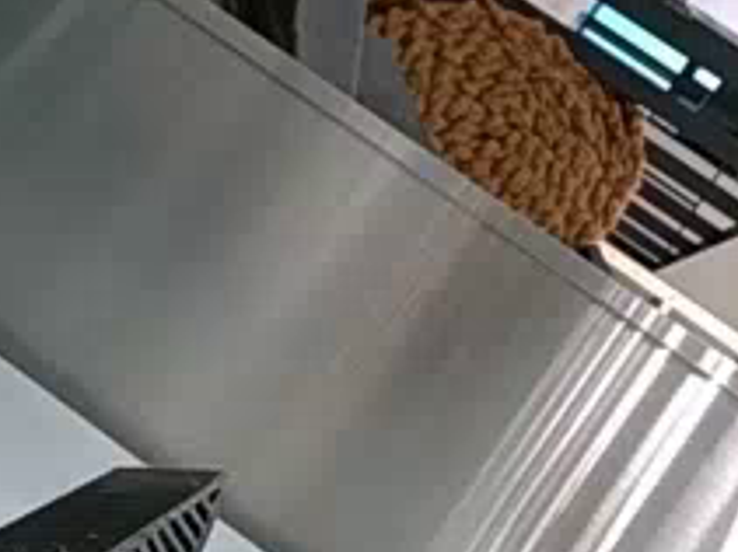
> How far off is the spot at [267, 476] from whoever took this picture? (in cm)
I'd say 60.0 cm.
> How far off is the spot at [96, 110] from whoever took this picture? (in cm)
Somewhere near 64.8 cm.
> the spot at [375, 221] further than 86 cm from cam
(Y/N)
N
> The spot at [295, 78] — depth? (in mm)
Somewhere near 605 mm.
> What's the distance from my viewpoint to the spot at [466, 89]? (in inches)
It's roughly 44.0 in from the lens.
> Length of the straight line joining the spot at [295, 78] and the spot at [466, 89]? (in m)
Looks like 0.564 m.
